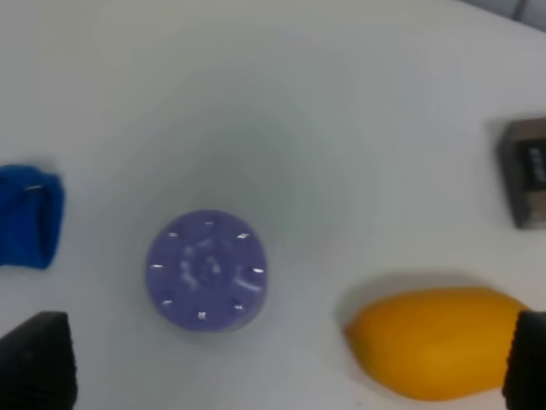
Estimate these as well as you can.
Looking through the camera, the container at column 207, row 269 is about 0.342 meters away.
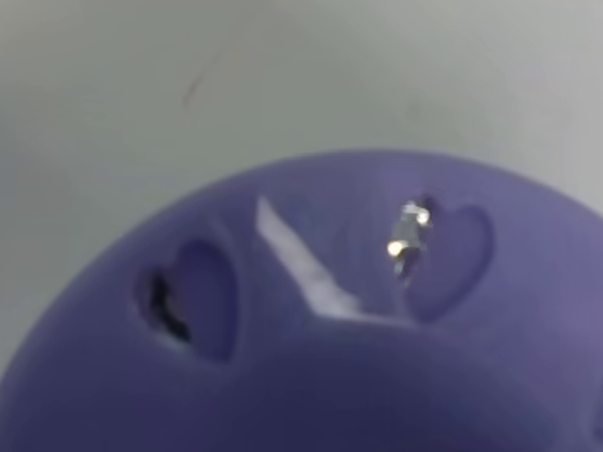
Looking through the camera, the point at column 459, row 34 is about 0.251 meters away.
